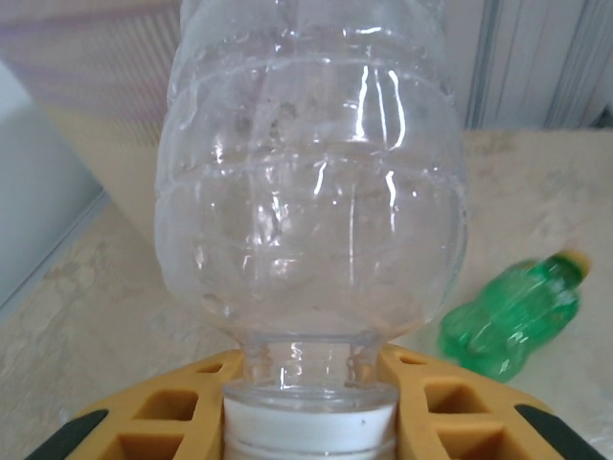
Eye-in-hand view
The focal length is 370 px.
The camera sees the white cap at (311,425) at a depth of 0.06 metres.
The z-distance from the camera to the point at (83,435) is 0.06 metres.
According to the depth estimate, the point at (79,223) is 0.58 metres from the camera.
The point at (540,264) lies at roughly 0.30 metres from the camera.
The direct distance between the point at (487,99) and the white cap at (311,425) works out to 0.64 metres.
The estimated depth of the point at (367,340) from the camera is 0.08 metres.
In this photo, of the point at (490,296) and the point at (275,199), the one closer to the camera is the point at (275,199).
